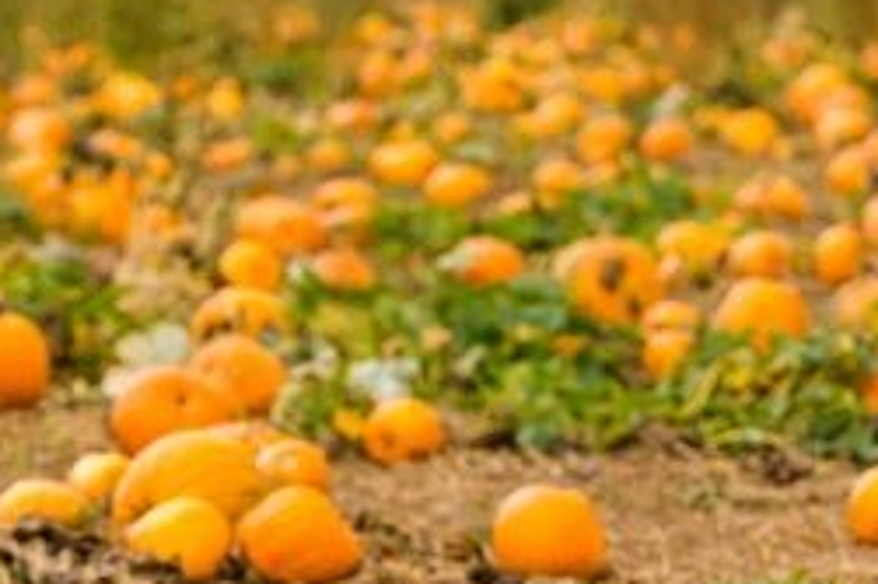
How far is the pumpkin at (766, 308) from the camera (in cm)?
797.7
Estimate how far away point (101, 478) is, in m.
6.35
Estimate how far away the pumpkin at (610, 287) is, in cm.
824.2
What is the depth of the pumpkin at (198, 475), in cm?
609.6
